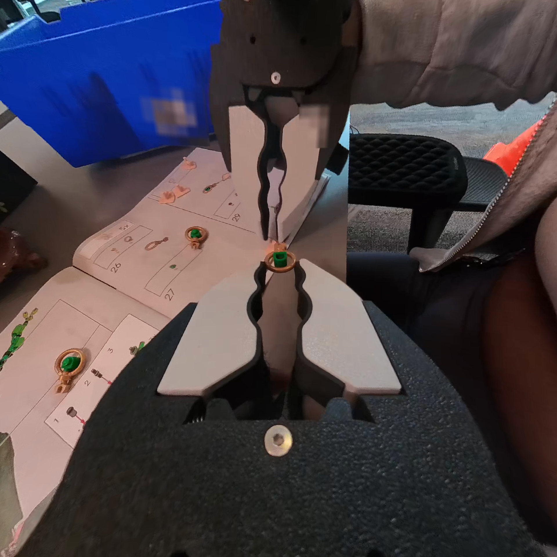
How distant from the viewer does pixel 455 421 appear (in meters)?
0.06

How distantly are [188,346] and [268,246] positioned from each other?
0.14m

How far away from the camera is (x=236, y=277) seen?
0.11 m

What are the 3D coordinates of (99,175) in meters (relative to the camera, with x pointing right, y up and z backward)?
(-0.222, 0.127, -0.290)

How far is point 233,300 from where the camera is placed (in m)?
0.10

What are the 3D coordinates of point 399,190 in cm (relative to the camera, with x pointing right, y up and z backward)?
(14.2, 10.4, -27.5)

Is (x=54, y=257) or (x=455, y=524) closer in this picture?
(x=455, y=524)

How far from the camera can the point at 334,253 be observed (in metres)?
0.19

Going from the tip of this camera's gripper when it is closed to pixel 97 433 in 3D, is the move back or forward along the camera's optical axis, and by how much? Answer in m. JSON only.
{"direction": "back", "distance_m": 0.089}

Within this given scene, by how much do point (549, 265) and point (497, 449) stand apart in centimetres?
12.4

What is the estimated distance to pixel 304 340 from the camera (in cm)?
7.7

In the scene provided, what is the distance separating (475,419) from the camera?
0.17 meters

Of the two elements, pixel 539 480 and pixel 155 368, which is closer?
pixel 155 368

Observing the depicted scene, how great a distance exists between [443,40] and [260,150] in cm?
14.7

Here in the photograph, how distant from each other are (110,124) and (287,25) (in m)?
0.23

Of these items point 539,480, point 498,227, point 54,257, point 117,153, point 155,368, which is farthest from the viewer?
point 117,153

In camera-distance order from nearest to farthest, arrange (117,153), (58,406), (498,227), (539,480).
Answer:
(539,480), (58,406), (498,227), (117,153)

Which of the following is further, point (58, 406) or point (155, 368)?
point (58, 406)

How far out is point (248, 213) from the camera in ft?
0.60

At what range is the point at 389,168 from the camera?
0.29 m

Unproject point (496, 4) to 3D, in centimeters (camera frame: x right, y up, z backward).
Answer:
(13.9, 17.4, -14.9)

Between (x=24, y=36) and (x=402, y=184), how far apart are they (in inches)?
18.69

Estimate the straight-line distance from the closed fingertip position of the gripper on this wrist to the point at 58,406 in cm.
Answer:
17.4

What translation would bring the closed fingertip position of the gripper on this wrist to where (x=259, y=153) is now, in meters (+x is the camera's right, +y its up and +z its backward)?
(-0.013, 0.079, -0.019)

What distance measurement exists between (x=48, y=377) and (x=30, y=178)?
0.26m

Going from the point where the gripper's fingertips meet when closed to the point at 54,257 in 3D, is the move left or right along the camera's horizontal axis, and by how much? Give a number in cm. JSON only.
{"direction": "left", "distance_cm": 21.7}

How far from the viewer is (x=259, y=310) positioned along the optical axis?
0.353 ft
